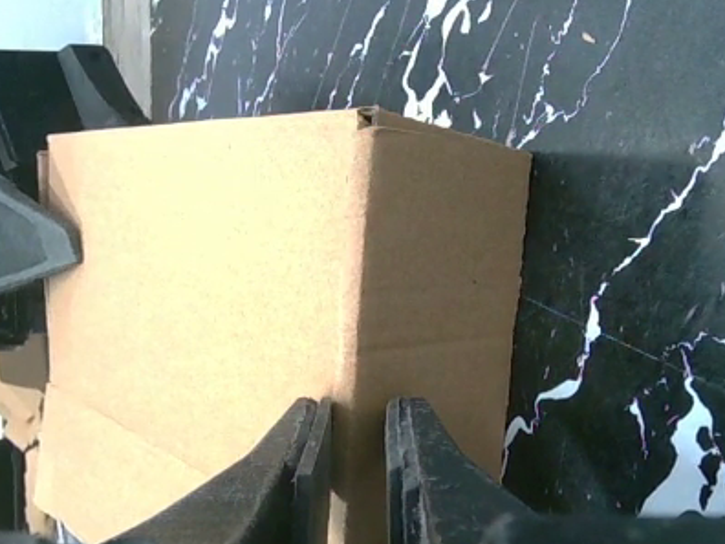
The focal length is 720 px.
[INFO] depth order the spot at <301, 497> vs the spot at <218, 442> - farther: The spot at <218, 442>
[INFO] the spot at <86, 416> range from camera: 9.6 inches
[INFO] the spot at <361, 118> depth (from camera): 5.5 inches
[INFO] the spot at <222, 339> vs the spot at <63, 326> closest: The spot at <222, 339>
[INFO] depth at the spot at <617, 209>: 5.8 inches
